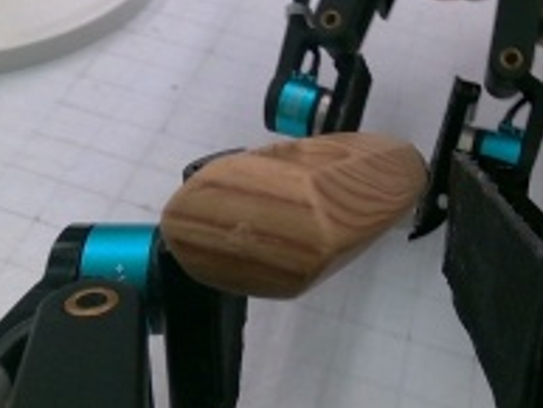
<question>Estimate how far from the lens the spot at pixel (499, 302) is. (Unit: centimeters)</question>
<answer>7.9</answer>
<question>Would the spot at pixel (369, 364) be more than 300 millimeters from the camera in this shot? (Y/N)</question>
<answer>N</answer>
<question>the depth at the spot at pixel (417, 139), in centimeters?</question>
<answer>27.5</answer>
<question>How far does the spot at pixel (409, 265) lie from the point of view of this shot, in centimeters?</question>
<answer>23.3</answer>
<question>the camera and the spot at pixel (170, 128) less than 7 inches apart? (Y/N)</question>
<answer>N</answer>
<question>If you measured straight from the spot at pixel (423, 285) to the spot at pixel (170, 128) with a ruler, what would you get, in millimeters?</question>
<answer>124</answer>
